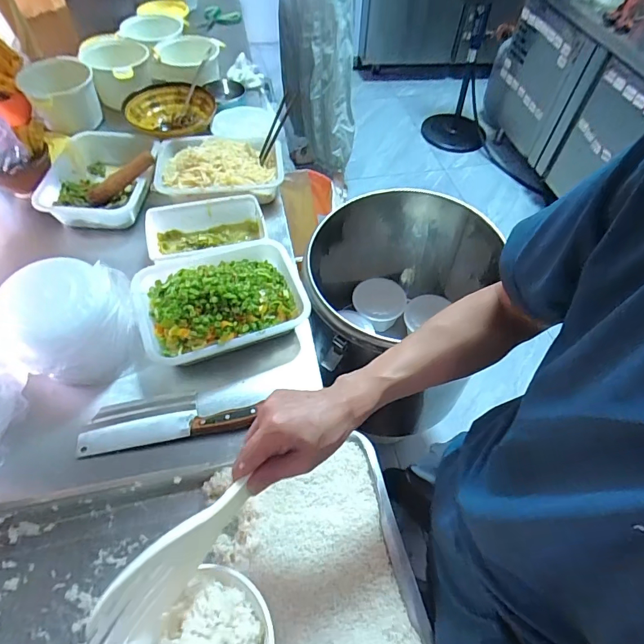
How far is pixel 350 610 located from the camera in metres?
0.503

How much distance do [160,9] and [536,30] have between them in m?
1.696

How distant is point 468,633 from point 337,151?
6.436 feet

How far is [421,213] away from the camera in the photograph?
1.020 meters

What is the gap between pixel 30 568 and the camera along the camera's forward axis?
0.529m

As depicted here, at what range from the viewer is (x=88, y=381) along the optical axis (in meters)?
0.711

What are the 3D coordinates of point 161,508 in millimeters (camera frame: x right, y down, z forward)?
(-221, 259, 580)

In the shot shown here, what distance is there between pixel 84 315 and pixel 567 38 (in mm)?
2066

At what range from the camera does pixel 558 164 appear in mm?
1956

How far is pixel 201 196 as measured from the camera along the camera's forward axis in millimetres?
911

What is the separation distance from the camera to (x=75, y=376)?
0.690 metres

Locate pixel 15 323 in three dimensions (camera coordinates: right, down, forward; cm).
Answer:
(-42.7, 0.3, 59.9)

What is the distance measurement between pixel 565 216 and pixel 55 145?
1.175 m

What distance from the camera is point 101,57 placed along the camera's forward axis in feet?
3.578

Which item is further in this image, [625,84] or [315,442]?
[625,84]

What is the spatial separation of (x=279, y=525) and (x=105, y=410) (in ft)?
1.178

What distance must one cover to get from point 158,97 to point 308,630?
1197 mm

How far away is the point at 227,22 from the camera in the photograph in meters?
1.504

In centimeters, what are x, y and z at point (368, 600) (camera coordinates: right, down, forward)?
(5.9, 35.0, 51.1)

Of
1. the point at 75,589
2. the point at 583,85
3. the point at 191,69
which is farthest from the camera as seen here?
the point at 583,85

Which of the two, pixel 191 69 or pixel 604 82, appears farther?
pixel 604 82

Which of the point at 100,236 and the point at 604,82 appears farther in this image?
the point at 604,82

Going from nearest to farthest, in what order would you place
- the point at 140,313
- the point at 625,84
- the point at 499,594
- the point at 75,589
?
the point at 499,594
the point at 75,589
the point at 140,313
the point at 625,84
